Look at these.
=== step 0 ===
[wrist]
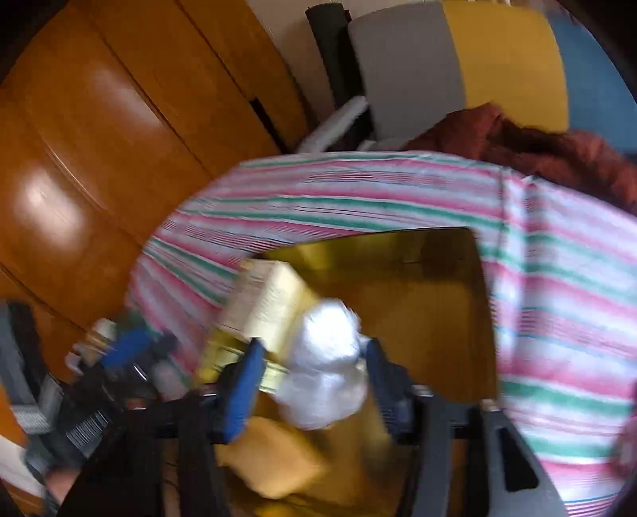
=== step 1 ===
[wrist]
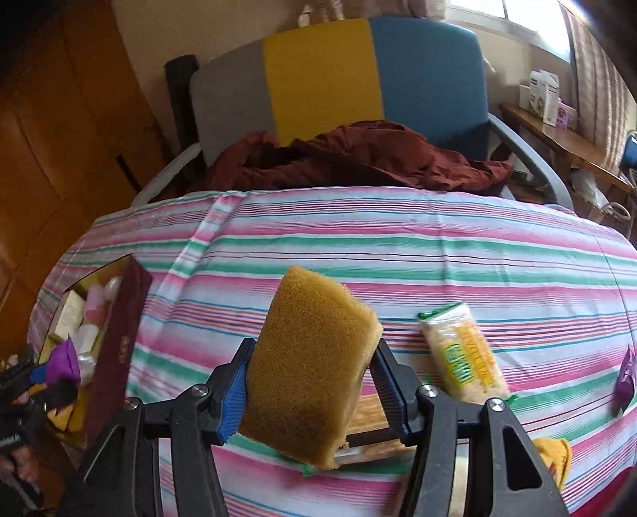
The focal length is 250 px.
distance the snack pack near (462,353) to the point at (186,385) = 24.4 cm.
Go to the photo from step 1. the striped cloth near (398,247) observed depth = 25.4 cm.
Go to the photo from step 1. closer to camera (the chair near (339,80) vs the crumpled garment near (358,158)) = The crumpled garment.
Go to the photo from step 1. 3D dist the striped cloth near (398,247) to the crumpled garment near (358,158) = 22.6 cm.
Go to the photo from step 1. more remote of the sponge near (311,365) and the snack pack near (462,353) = The snack pack.
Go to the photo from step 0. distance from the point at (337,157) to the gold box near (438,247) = 33.1 cm.
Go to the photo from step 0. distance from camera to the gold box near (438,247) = 22.0 cm.
